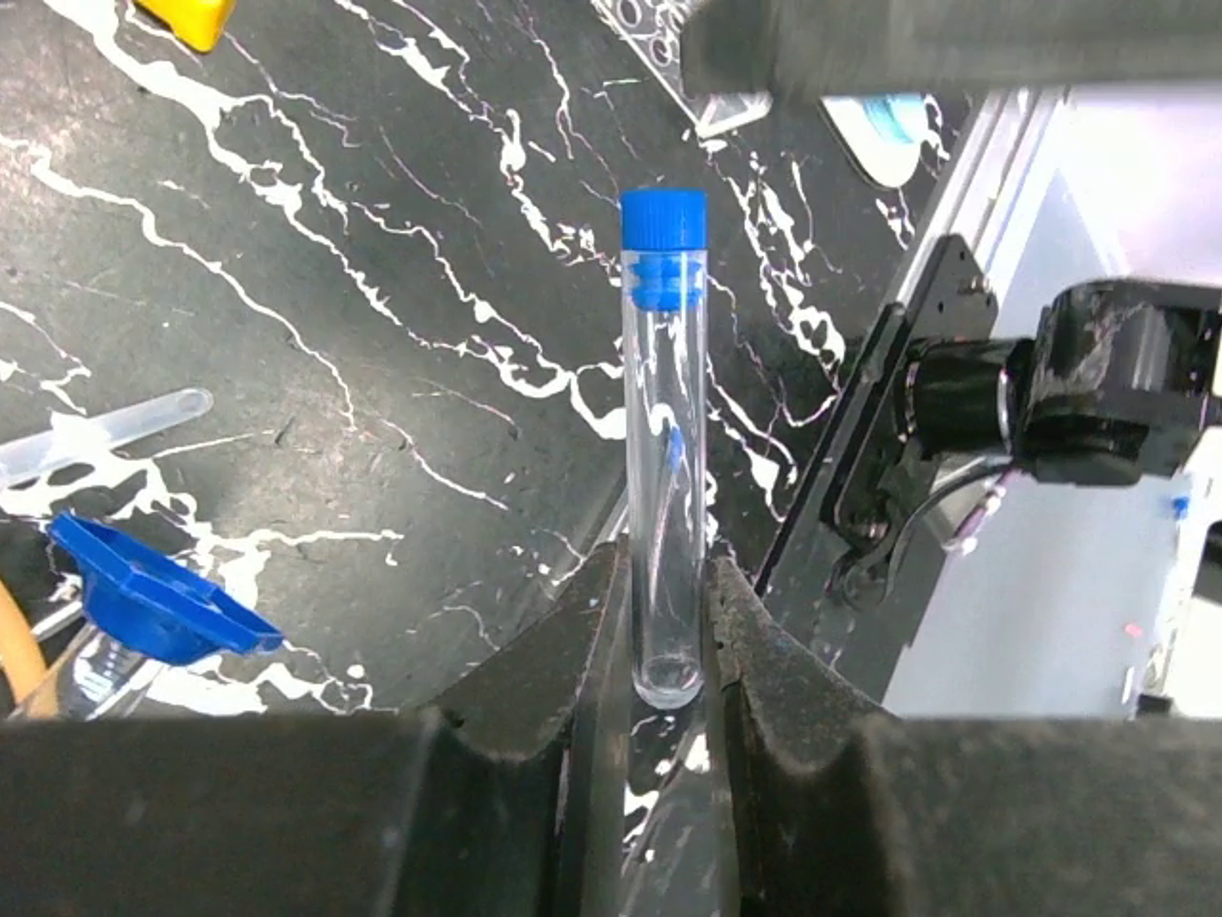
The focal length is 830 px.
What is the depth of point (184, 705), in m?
0.22
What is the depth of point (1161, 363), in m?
0.34
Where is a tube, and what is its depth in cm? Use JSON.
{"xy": [663, 211], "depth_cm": 11.7}
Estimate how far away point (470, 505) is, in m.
0.28
